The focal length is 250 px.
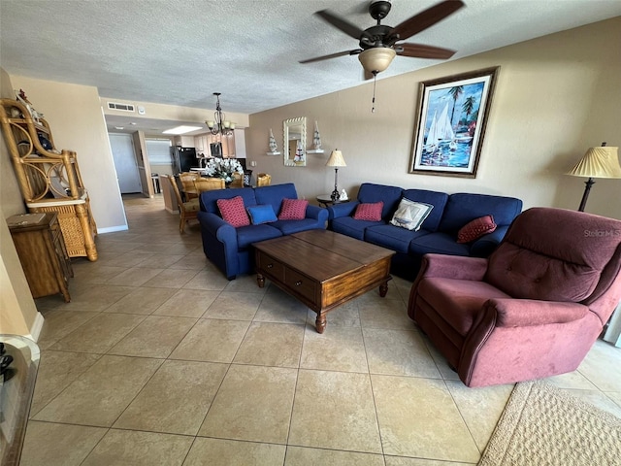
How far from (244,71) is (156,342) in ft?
10.5

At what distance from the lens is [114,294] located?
2.44 m

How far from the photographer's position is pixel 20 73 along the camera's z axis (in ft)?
10.7

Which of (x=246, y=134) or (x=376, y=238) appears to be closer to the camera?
(x=376, y=238)

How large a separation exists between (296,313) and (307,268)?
1.64 ft

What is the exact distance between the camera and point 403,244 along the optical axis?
268 cm

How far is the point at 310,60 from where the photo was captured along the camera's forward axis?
6.77ft

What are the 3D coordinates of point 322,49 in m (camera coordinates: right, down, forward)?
(0.13, -1.89, 2.57)

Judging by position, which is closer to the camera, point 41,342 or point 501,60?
point 41,342

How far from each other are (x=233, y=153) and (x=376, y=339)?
726 centimetres

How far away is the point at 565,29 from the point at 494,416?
316 cm

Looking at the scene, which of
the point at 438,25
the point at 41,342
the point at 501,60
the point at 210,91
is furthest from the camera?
the point at 210,91

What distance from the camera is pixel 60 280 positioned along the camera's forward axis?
220 centimetres

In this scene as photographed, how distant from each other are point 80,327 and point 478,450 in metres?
2.73

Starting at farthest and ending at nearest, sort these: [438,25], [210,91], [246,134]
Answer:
[246,134], [210,91], [438,25]

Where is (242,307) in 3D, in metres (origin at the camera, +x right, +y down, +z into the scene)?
(-0.62, 0.68, 2.27)

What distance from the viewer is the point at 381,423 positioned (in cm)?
129

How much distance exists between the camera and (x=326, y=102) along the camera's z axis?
4.38 metres

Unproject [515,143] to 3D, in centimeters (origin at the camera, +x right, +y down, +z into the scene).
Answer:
(215, -94, 260)

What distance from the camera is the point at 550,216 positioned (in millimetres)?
1697

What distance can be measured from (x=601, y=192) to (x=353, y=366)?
8.74 ft

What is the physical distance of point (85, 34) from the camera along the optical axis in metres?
2.24
